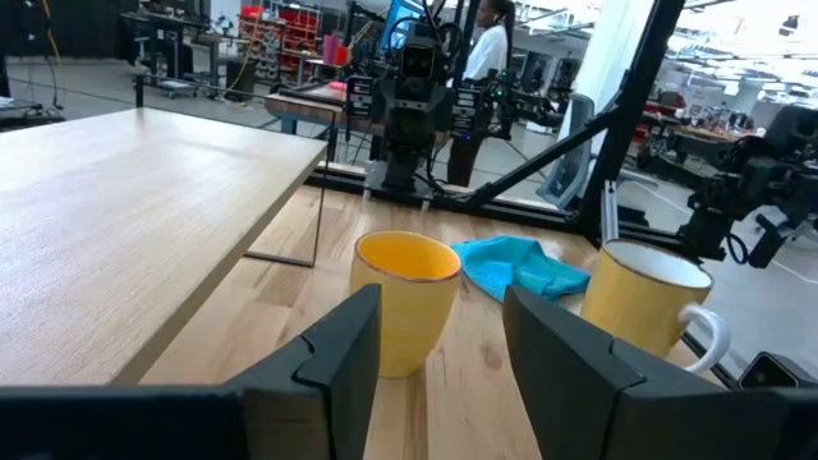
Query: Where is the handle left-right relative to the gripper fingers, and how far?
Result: Around 9.3 inches right.
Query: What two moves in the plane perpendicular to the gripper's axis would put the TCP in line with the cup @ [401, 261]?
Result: The gripper should go 0.8 inches left and 3.6 inches down.
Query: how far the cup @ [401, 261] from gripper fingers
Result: The cup @ [401, 261] is 10.1 inches away.
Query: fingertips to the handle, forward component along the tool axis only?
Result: 8.7 inches in the pointing direction.
